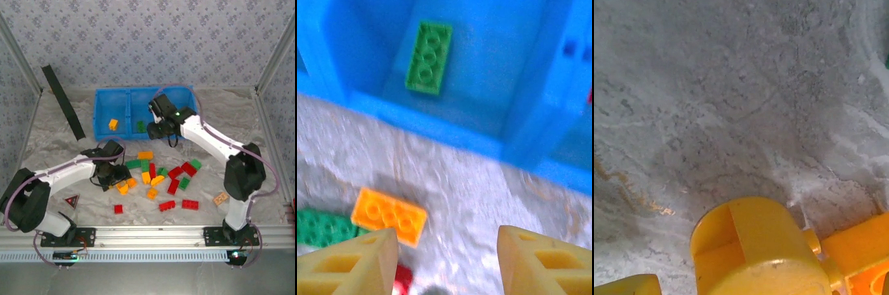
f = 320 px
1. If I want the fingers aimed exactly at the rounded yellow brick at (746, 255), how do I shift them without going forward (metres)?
Left 0.006 m / up 0.017 m.
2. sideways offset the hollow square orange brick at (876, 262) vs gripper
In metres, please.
Right 0.035 m.
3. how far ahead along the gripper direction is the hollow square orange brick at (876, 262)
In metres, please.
0.013 m.
